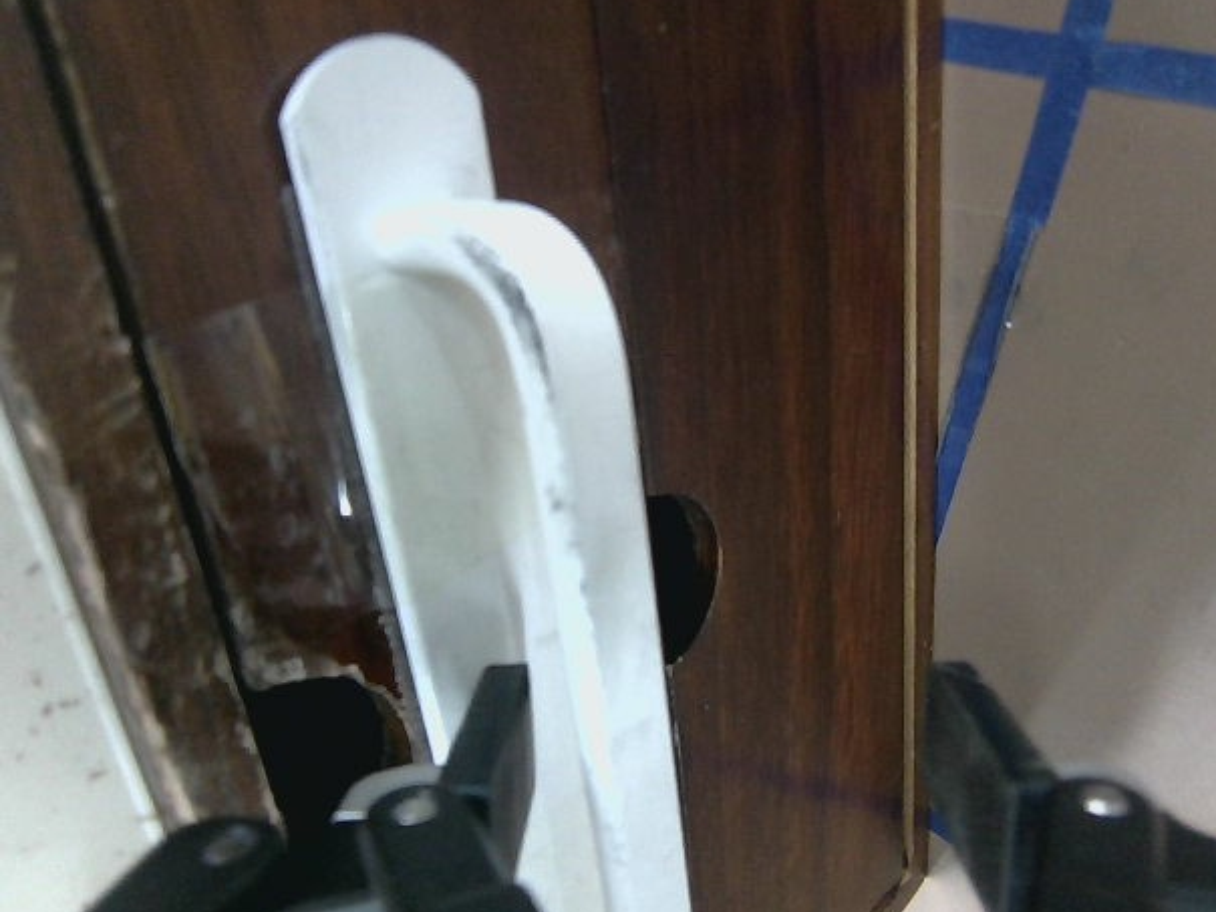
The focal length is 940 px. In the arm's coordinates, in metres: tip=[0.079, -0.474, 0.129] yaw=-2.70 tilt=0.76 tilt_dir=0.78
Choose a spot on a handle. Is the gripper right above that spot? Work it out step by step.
Handle: pixel (546, 514)
Going straight down, the gripper lands at: (728, 697)
Offset right in the image ≈ -0.004 m
Offset up in the image ≈ 0.047 m
Image right, in the arm's axes = (cos(yaw), sin(yaw)) = (cos(-2.70), sin(-2.70)) = (-0.904, -0.427)
Image up, in the arm's axes = (-sin(yaw), cos(yaw)) = (0.427, -0.904)
Move = offset right * image right + offset up * image up = -0.004 * (-0.904, -0.427) + 0.047 * (0.427, -0.904) = (0.024, -0.041) m
Goal = tip + move = (0.079, -0.474) + (0.024, -0.041) = (0.103, -0.515) m
Distance to move = sqrt(0.024^2 + (-0.041)^2) = 0.048 m
Lined up (within 0.02 m)? 0.048 >= 0.02, so no
